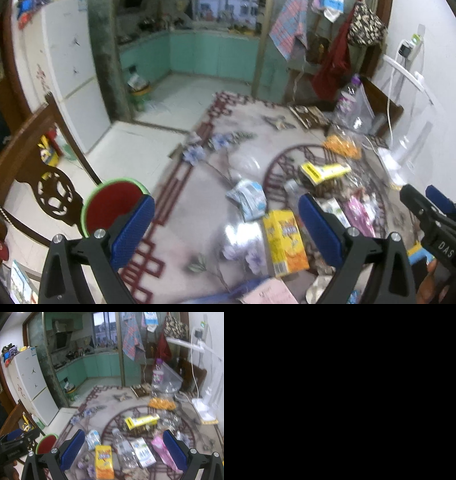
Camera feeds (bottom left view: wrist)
Q: What does the orange snack bag located at 161,403 measure across?
A: 0.061 metres
Q: Depth of the purple-capped bottle located at 158,372 from the viewer?
A: 0.467 metres
Q: The white-green carton located at 143,453 to the purple-capped bottle located at 158,372, how far?
A: 0.394 metres
